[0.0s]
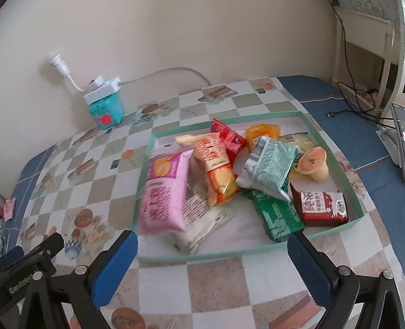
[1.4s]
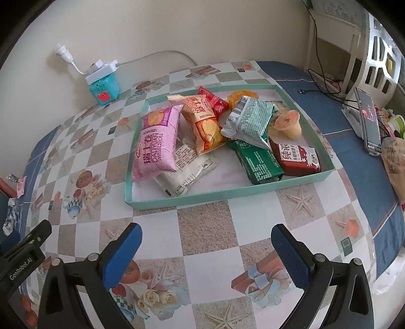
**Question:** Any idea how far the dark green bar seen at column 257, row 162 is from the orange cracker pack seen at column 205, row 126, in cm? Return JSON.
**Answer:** {"result_cm": 8.1}

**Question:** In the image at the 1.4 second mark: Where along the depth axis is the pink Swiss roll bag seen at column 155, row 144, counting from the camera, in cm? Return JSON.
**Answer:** {"result_cm": 16.2}

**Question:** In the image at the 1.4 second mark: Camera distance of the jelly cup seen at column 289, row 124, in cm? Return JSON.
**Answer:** {"result_cm": 20.1}

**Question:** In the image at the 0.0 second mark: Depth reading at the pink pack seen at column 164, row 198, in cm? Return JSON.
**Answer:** {"result_cm": 17.9}

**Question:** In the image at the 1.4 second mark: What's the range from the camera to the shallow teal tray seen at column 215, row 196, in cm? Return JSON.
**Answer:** {"result_cm": 18.1}

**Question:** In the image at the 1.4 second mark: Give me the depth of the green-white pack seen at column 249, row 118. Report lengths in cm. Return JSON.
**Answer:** {"result_cm": 18.2}

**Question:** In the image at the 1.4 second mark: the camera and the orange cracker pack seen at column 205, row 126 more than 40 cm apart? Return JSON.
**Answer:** {"result": false}

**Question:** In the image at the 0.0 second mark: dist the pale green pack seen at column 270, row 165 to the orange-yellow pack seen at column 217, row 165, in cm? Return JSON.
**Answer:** {"result_cm": 6.1}

